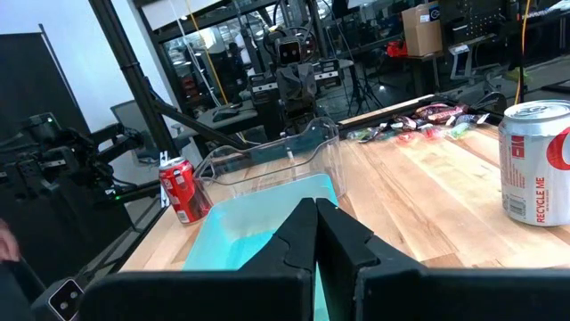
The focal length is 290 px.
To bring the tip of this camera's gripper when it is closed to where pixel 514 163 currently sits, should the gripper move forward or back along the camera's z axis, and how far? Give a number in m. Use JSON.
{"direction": "forward", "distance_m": 0.184}

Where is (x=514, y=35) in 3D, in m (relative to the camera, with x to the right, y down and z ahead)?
(1.721, -0.965, 2.208)

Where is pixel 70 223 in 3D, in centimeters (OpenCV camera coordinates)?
(-172.3, 49.1, 223.7)

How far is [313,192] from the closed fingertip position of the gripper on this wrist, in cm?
33.4

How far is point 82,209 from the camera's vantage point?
2.351 meters

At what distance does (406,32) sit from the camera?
2.540 m

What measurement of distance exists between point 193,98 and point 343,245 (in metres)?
3.905

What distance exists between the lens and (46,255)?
2.025 metres

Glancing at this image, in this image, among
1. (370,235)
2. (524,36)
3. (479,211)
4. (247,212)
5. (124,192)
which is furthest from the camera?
(524,36)

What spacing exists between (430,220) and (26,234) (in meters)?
2.540

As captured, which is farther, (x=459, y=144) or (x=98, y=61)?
(x=98, y=61)

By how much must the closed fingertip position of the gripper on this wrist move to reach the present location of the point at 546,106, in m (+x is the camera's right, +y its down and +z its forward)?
(0.241, -0.072, 0.173)

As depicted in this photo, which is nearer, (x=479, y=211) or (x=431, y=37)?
(x=479, y=211)

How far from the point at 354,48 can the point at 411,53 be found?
0.748 meters

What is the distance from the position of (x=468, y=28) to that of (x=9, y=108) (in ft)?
10.235

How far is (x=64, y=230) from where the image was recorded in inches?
85.89

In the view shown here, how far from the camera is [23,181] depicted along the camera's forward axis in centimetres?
61.0

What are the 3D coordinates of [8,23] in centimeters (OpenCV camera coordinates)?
(-216.3, -104.5, 220.1)

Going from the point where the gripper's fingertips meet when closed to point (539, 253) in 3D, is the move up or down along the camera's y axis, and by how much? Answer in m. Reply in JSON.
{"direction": "down", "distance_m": 0.073}

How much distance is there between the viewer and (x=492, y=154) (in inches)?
18.44

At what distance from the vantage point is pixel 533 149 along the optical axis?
0.898ft

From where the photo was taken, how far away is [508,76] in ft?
9.863

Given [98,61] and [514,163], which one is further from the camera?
[98,61]

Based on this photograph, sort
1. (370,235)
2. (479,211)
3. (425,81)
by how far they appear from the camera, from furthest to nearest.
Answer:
(425,81), (479,211), (370,235)

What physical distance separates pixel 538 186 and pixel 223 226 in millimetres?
395

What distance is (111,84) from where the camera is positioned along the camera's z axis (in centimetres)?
302.3

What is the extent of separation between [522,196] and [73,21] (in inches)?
141.12
